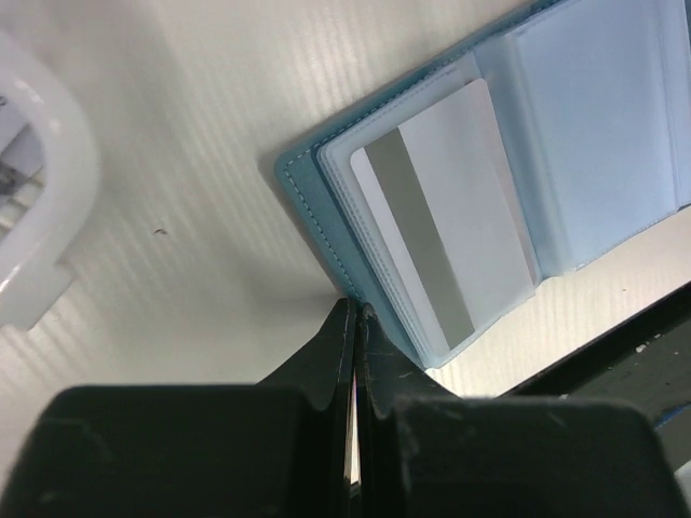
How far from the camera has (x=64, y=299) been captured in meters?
0.117

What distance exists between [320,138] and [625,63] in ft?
0.371

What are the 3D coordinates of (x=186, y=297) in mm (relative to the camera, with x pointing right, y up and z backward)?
(-51, -12, -130)

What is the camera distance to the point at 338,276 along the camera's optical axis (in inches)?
5.75

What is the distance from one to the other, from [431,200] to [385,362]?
0.068 metres

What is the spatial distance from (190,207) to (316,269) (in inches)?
1.77

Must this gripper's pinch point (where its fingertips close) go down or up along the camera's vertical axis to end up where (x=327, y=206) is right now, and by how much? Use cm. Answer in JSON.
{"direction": "up", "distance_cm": 3.6}

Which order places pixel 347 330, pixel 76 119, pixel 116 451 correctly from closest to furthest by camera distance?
pixel 116 451 → pixel 76 119 → pixel 347 330

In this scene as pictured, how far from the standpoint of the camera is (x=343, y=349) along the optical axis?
0.327 ft

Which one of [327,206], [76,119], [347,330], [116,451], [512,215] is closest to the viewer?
[116,451]

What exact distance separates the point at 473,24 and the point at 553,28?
0.025 m

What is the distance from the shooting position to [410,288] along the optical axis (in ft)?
0.486

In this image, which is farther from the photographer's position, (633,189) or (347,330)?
(633,189)

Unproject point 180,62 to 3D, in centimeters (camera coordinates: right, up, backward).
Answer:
(-4.5, 5.2, -11.0)

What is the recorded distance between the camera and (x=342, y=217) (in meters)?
0.136

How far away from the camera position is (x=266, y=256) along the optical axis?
135mm

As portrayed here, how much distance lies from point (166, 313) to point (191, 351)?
0.016 metres

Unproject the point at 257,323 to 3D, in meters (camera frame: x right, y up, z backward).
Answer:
(-0.031, -0.021, -0.142)

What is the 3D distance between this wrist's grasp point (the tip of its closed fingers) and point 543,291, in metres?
0.093

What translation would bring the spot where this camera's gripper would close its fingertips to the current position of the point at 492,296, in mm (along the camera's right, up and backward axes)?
(54, 5, -13)

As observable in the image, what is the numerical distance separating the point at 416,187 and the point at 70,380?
0.399ft

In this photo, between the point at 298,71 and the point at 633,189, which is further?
the point at 633,189

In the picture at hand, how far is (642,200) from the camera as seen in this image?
169mm

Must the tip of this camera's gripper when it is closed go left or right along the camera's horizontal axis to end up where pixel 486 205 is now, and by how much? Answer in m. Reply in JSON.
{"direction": "right", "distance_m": 0.047}

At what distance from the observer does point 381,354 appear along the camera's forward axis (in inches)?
3.78

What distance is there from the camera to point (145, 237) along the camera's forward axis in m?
0.120

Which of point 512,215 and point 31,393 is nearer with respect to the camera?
point 31,393
